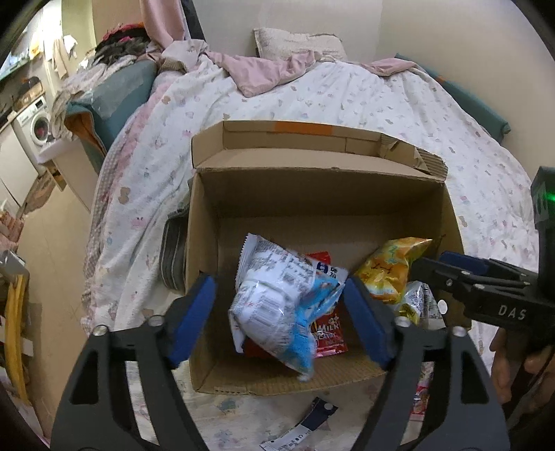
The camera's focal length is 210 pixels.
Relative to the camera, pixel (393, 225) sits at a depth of 0.286 metres.
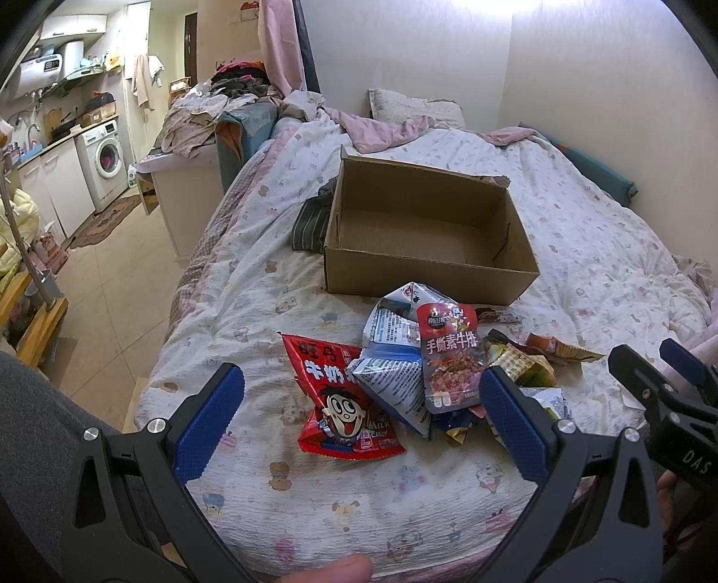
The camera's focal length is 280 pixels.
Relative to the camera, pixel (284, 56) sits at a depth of 0.841 metres.
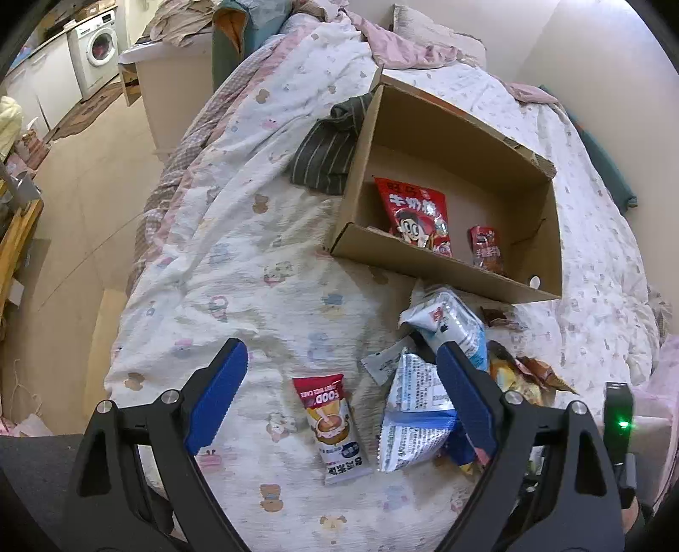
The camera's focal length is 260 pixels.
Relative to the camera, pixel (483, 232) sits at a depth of 0.334 metres.
